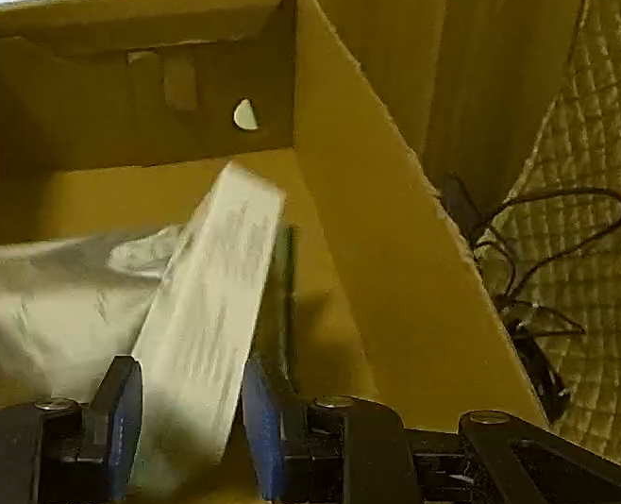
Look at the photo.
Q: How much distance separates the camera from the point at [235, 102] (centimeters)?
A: 46 cm
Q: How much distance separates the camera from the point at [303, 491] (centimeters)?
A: 10 cm
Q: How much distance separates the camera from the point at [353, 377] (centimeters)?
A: 35 cm
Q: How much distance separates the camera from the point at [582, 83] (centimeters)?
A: 75 cm
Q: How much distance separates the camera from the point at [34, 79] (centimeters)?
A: 41 cm
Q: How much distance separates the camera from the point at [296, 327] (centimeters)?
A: 38 cm
